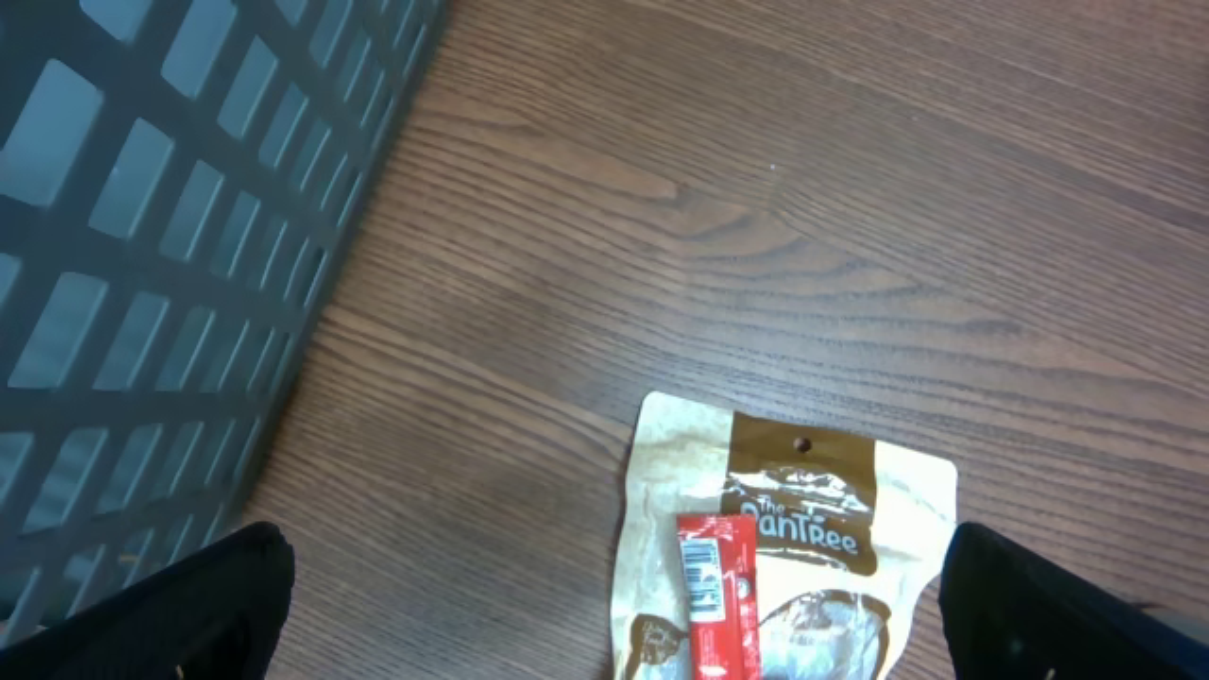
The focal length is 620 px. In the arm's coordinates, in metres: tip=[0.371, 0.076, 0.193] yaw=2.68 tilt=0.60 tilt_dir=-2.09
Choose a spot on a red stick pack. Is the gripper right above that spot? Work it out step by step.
Red stick pack: at (713, 586)
Going straight down, the gripper lands at: (588, 474)
Gap right in the image ≈ 0.052 m
Gap up in the image ≈ -0.043 m
Image right, in the arm's axes = (cos(yaw), sin(yaw)) = (cos(2.68), sin(2.68)) = (-0.895, 0.445)
Image up, in the arm's axes = (-sin(yaw), cos(yaw)) = (-0.445, -0.895)
Move = gap right · image right + gap up · image up = 0.052 · (-0.895, 0.445) + (-0.043) · (-0.445, -0.895) = (-0.027, 0.062) m
Target = tip + move = (0.371, 0.076) + (-0.027, 0.062) = (0.344, 0.138) m
Distance to move = √((-0.027)² + 0.062²) = 0.068 m
Lined up (within 0.02 m)? 0.068 ≥ 0.02, so no
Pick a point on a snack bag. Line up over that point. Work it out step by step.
Snack bag: at (796, 548)
Going straight down, the gripper lands at: (588, 474)
Gap right in the image ≈ 0.090 m
Gap up in the image ≈ -0.029 m
Image right, in the arm's axes = (cos(yaw), sin(yaw)) = (cos(2.68), sin(2.68)) = (-0.895, 0.445)
Image up, in the arm's axes = (-sin(yaw), cos(yaw)) = (-0.445, -0.895)
Move = gap right · image right + gap up · image up = 0.090 · (-0.895, 0.445) + (-0.029) · (-0.445, -0.895) = (-0.068, 0.066) m
Target = tip + move = (0.371, 0.076) + (-0.068, 0.066) = (0.303, 0.142) m
Distance to move = √((-0.068)² + 0.066²) = 0.095 m
Already lined up (within 0.02 m)? 0.095 ≥ 0.02, so no
